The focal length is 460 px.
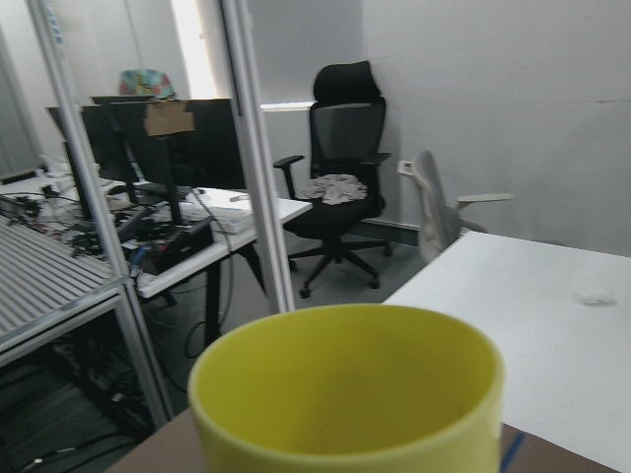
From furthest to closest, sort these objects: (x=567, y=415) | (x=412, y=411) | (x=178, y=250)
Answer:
1. (x=178, y=250)
2. (x=567, y=415)
3. (x=412, y=411)

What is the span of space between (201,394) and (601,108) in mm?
2291

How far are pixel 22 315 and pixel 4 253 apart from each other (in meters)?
0.638

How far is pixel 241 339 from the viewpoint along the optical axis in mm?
142

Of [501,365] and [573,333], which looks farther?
[573,333]

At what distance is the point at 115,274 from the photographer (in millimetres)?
1110

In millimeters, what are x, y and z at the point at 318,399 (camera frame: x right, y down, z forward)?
(1, 53, 152)

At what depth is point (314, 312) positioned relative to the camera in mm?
153

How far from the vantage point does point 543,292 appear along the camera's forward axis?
3.195 feet

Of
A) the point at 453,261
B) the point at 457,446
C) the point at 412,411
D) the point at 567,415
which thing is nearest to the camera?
the point at 457,446

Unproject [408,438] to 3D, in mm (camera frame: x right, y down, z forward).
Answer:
(29, 61, 141)

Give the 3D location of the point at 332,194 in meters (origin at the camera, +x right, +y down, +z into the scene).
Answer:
(0.084, -0.224, 2.304)

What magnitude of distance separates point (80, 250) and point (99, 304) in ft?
1.280

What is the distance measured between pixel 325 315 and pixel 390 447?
0.047 m

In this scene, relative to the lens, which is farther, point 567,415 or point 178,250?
point 178,250

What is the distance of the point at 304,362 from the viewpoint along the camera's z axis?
0.151m

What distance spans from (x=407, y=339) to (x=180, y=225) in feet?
4.905

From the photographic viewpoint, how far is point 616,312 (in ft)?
2.838

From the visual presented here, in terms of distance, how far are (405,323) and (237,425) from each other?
59 mm

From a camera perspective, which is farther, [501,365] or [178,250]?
[178,250]

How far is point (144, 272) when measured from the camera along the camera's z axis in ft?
4.289

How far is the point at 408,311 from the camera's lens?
0.471 feet

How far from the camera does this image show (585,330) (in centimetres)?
83.5
